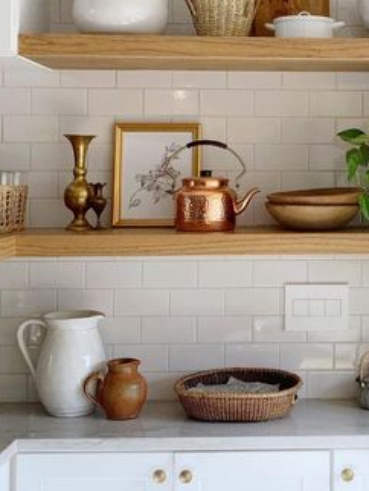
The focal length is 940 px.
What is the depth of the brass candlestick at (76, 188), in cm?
269.9
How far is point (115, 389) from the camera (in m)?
2.60
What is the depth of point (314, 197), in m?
2.63
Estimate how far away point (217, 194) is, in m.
2.62
